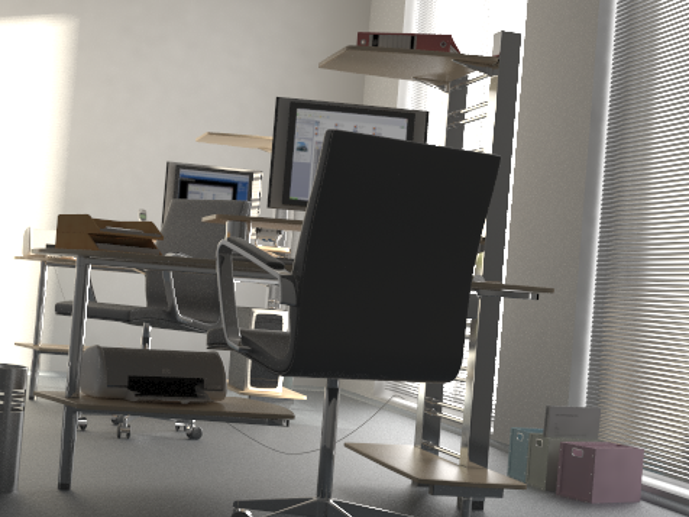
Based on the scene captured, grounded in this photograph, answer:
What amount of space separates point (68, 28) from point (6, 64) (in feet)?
1.51

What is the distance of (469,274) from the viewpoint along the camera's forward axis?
329cm

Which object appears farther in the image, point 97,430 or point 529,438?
point 97,430

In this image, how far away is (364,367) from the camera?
317 cm

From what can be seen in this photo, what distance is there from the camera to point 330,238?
308cm

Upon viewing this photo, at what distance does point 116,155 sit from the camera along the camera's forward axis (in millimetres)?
8469

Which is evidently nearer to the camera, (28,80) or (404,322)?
(404,322)

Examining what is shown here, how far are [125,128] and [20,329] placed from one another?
4.81ft

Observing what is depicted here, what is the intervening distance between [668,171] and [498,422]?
1725 mm

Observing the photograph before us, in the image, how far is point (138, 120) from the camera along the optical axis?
8510 millimetres

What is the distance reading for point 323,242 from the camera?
3.07 meters

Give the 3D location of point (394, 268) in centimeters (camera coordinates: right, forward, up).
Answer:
(12, 318, -3)

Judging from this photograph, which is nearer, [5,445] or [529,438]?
[5,445]

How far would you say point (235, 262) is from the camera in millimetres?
3649

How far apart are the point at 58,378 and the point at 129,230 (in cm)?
429

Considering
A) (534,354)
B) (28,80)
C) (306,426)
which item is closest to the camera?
(534,354)

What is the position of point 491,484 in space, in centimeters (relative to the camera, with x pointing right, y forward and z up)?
(44, 381, -67)

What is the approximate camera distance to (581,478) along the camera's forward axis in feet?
14.9

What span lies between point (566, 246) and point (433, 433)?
133cm

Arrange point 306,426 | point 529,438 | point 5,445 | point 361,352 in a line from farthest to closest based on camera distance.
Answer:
1. point 306,426
2. point 529,438
3. point 5,445
4. point 361,352

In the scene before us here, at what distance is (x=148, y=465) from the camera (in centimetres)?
460

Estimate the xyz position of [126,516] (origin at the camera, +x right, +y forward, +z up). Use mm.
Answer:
(-604, 3581, -716)

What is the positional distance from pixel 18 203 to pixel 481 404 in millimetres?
4933
